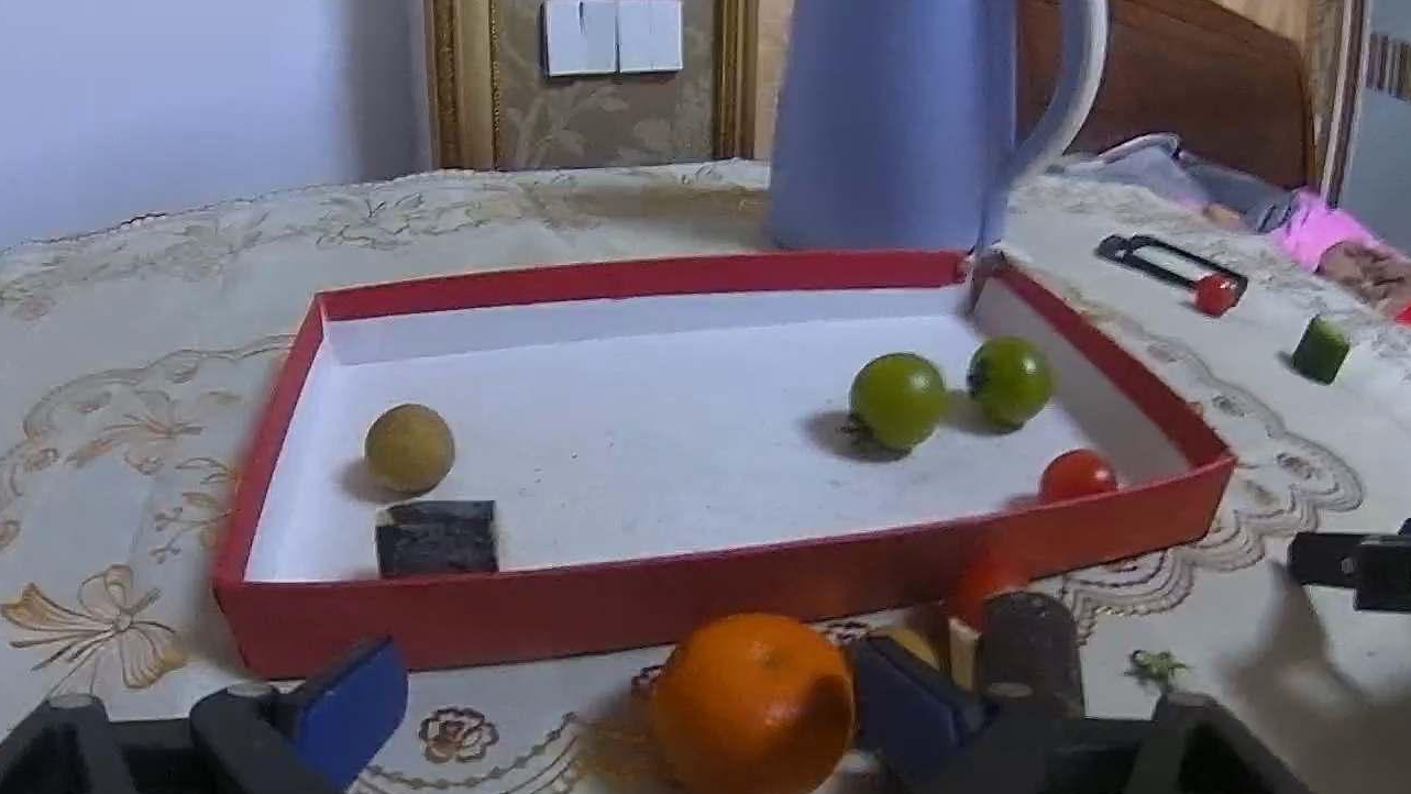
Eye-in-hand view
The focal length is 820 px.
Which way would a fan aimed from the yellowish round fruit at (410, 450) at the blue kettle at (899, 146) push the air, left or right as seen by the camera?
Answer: Right.
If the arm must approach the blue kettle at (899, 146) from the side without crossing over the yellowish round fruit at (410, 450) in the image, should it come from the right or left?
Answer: Right.
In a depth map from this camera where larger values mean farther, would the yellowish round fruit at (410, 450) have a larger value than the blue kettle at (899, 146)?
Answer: No.
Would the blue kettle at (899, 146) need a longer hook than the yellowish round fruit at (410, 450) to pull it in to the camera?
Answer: Yes.
